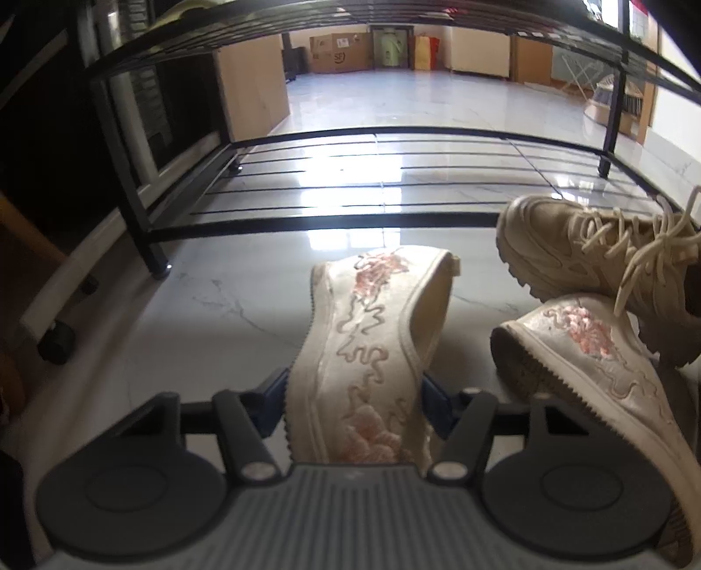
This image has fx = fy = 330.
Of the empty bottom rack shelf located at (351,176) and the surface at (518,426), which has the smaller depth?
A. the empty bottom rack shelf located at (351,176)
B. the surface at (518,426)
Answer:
B. the surface at (518,426)
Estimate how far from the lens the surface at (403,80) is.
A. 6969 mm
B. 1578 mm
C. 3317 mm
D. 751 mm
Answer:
B. 1578 mm
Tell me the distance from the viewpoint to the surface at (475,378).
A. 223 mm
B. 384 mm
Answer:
A. 223 mm
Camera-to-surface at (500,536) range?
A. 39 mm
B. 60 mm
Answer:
A. 39 mm
